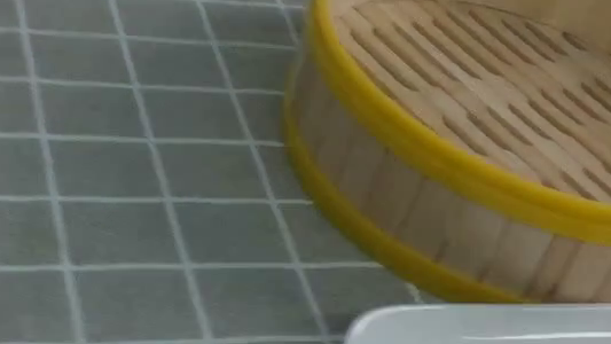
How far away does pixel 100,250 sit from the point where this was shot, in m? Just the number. 0.408
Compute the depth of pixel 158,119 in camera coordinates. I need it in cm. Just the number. 48.3
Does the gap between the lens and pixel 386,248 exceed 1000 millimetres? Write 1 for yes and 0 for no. 0
